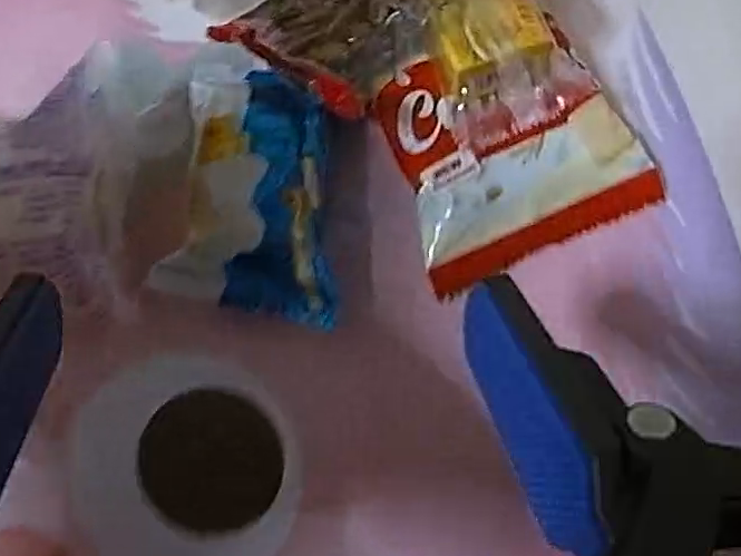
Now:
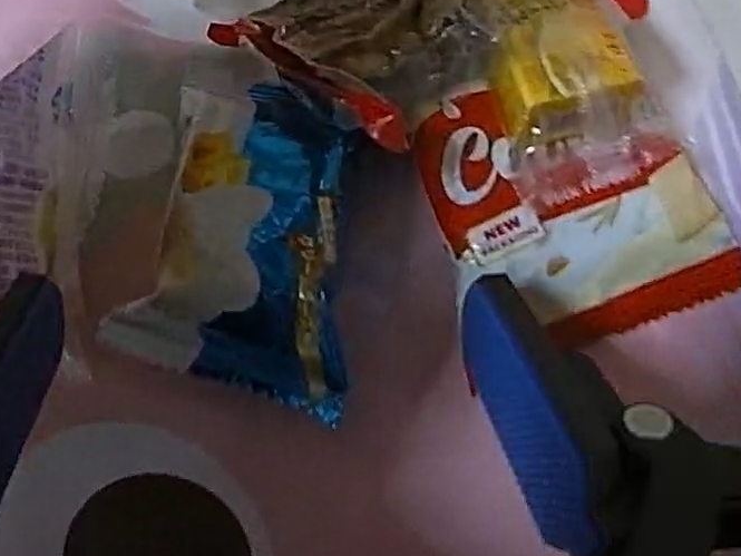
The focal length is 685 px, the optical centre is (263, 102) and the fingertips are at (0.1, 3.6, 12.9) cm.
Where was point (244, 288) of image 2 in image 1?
[252, 234]
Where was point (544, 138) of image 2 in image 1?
[474, 95]
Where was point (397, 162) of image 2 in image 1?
[362, 123]
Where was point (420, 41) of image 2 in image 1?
[370, 28]
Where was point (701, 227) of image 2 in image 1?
[617, 154]
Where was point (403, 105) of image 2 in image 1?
[361, 81]
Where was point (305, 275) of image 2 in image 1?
[297, 219]
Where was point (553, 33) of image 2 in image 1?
[474, 11]
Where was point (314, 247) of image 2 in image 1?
[302, 197]
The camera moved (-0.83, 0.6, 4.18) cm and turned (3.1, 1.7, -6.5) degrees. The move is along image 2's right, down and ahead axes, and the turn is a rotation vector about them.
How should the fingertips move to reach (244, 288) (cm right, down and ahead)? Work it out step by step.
In image 1: (252, 234)
Lens distortion: small
With the camera's turn undone = (252, 234) rotated by (-3.1, -1.7, 6.5) degrees = (214, 270)
Shift in x = 214 - 244 = -30 px
Pixels from centre = 214 - 263 = -49 px
Depth = (focal length · move right - pixels from centre · move ahead) / shift = (685 · (-0.83) - (-49) · 4.18) / (-30) = (-568.55 - (-204.82)) / (-30) = -363.73 / (-30) = 12.1 cm
Right of the camera = (x - centre x) · depth / focal length = (244 - 263) · 12.1 / 685 = -0.3 cm
Down from the camera = (y - centre y) · depth / focal length = (288 - 102) · 12.1 / 685 = 3.3 cm
Offset = (right, down, depth) - fingertips = (-0.3, 3.3, 12.1) - (0.1, 3.6, 12.9) = (-0.4, -0.3, -0.8) cm
Would closing now pinch that exact spot? yes
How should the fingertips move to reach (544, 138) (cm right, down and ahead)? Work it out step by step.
In image 1: (474, 95)
Lens distortion: too large to triangulate
Depth ≈ 13.2 cm
Right of the camera ≈ 5.8 cm
Down from the camera ≈ 0.7 cm
Offset = (right, down, depth) - fingertips = (5.8, 0.7, 13.2) - (0.1, 3.6, 12.9) = (5.7, -2.9, 0.3) cm
Would closing now pinch that exact spot? no
